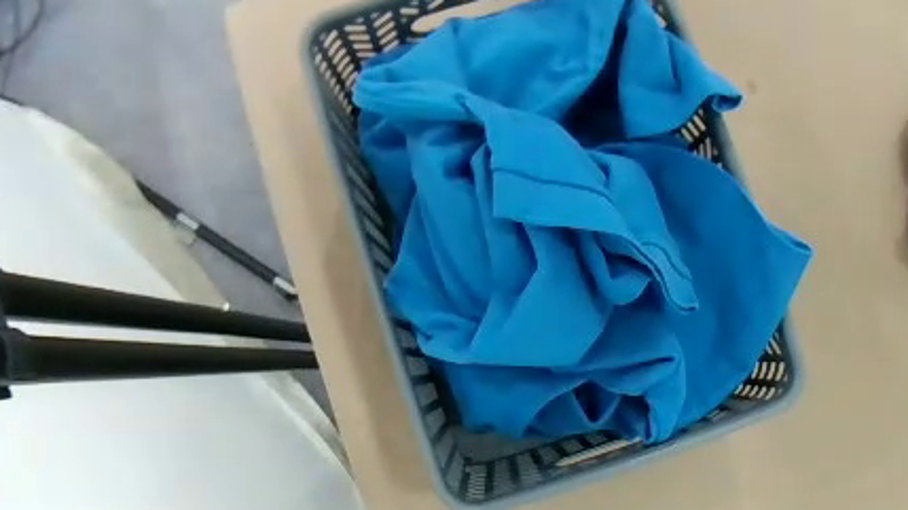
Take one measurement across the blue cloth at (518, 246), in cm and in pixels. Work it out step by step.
Real span ≈ 19.8 cm
Opposite edges: (391, 304), (708, 162)
Apparent span = √((708 - 391)² + (304 - 162)²) = 347 px
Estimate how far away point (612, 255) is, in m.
0.370
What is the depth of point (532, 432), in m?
0.485
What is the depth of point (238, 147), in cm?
142.2
